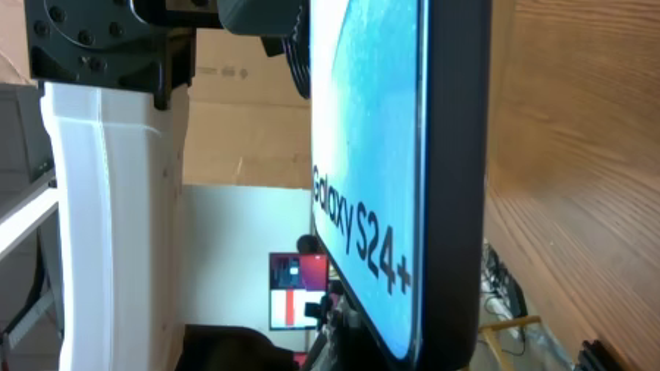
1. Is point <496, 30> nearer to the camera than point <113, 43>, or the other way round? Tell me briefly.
Out of point <113, 43> and point <496, 30>, closest to the camera is point <113, 43>.
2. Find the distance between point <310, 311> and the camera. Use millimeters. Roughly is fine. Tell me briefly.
Point <310, 311> appears at a camera distance of 2829 millimeters.
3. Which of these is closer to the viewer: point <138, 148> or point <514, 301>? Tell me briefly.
The nearer to the camera, of point <138, 148> and point <514, 301>, is point <138, 148>.
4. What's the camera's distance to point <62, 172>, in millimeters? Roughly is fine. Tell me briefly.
The depth of point <62, 172> is 253 millimeters.
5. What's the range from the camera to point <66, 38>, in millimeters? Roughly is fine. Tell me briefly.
Point <66, 38> has a depth from the camera of 224 millimeters.
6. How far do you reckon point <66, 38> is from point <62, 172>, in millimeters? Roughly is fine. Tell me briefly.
A straight line from point <66, 38> to point <62, 172> would be 68 millimeters long.
